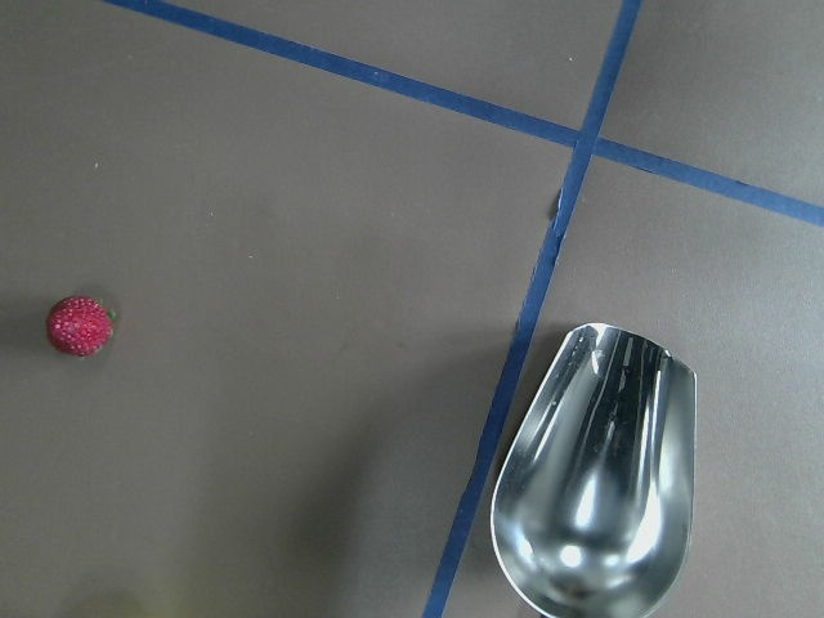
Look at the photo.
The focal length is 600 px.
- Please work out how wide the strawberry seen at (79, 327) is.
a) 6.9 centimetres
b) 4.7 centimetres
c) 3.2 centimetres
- c
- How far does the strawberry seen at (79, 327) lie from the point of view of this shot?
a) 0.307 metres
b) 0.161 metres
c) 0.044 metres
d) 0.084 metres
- a
